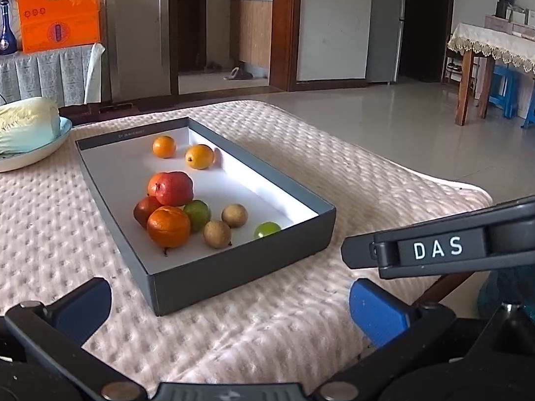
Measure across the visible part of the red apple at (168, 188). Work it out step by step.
Physical size ≈ 3.5 cm
Edge pixels: (155, 188), (192, 188)
Size in the image = 192 - 155 = 37 px
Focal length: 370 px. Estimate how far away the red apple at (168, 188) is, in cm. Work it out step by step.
Depth = focal length * physical size / size in the image = 370 * 3.5 / 37 = 35.0 cm
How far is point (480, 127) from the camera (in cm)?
236.4
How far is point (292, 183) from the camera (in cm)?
35.6
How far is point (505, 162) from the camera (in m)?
1.83
